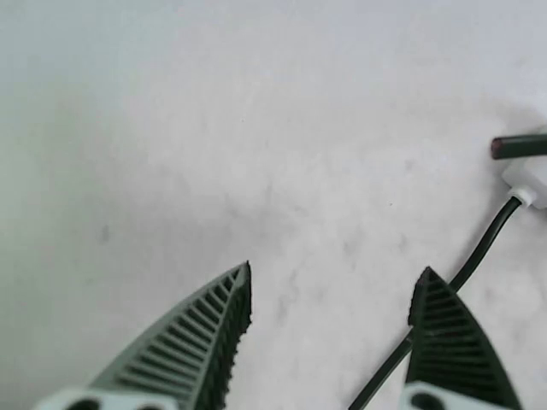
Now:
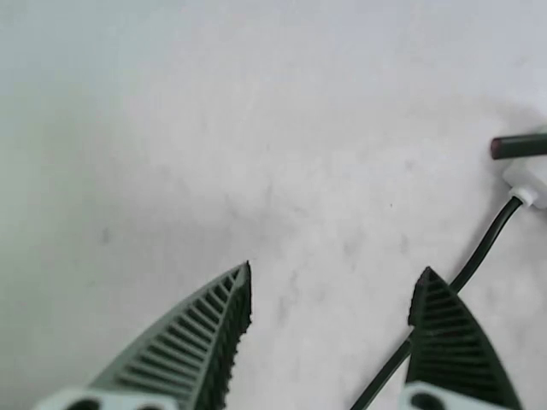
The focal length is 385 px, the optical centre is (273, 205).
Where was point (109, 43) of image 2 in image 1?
[109, 42]
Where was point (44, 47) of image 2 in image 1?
[43, 45]
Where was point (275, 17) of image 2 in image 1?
[275, 16]
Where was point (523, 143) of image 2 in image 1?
[522, 143]
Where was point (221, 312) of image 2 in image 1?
on the gripper
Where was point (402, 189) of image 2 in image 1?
[402, 188]
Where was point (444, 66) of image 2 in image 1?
[443, 66]
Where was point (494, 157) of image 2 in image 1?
[494, 157]
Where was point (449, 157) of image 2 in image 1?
[449, 157]
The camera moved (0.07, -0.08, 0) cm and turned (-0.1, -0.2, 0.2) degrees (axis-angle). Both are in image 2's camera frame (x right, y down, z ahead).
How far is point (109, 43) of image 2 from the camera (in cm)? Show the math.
Same point in image 1: (109, 42)
Lens distortion: small
Corrected for the turn = (109, 42) rotated by (0.1, 0.2, -0.2) degrees = (110, 42)
Shift in x = 110 − 109 = 1 px, too small to triangulate
Depth ≈ 24.6 cm
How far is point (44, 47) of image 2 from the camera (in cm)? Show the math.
Same point in image 1: (43, 45)
Lens distortion: small
Corrected for the turn = (43, 45) rotated by (0.1, 0.2, -0.2) degrees = (44, 45)
Shift in y = 45 − 47 = -2 px, too small to triangulate
Depth ≈ 24.6 cm
